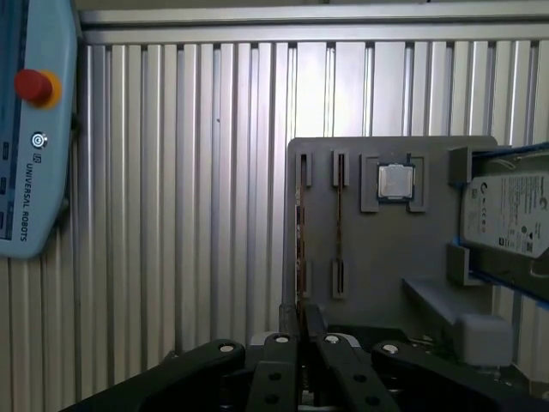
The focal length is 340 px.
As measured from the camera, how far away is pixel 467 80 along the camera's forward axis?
0.33 m

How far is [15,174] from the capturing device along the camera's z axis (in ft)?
1.11

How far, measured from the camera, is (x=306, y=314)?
0.481ft

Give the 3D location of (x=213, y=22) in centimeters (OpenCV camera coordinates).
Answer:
(-6.5, -19.6, 35.3)

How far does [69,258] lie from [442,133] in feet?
1.39

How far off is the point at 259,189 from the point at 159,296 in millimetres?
162

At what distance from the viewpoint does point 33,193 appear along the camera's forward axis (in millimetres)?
336

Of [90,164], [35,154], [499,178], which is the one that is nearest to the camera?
[499,178]

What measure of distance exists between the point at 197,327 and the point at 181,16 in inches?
13.05

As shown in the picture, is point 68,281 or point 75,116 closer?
point 75,116

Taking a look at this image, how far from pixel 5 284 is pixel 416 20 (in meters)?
0.53

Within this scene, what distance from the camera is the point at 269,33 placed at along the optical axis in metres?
0.35

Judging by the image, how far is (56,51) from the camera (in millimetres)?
324

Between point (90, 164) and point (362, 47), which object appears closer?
point (362, 47)

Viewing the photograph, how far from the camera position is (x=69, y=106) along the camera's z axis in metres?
0.33

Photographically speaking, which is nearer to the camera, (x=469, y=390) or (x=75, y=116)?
(x=469, y=390)

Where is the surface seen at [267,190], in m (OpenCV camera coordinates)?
(-0.008, -0.020, 0.356)

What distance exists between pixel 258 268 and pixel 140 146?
183 mm

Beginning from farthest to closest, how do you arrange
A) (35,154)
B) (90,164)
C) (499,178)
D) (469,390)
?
(90,164) → (35,154) → (499,178) → (469,390)

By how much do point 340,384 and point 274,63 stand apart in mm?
327

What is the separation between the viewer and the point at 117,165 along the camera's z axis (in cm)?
36.7

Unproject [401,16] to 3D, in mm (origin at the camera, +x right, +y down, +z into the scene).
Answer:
(127, -192, 335)

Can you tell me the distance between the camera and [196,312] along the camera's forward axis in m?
0.37
